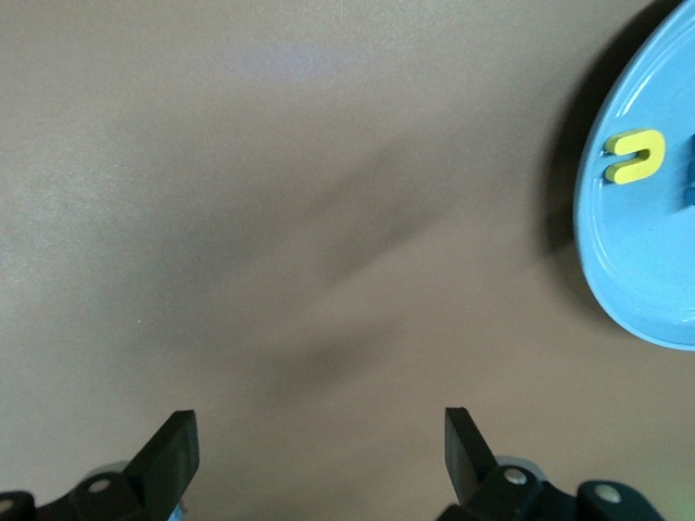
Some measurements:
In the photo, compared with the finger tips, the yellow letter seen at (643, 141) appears higher.
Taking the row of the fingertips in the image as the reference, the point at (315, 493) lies below it.
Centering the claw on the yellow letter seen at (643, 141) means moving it 15 cm to the right and 11 cm up.
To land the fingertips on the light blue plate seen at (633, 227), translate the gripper 16 cm to the right, 7 cm up and 6 cm forward.
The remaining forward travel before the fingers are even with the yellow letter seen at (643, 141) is 4 cm.
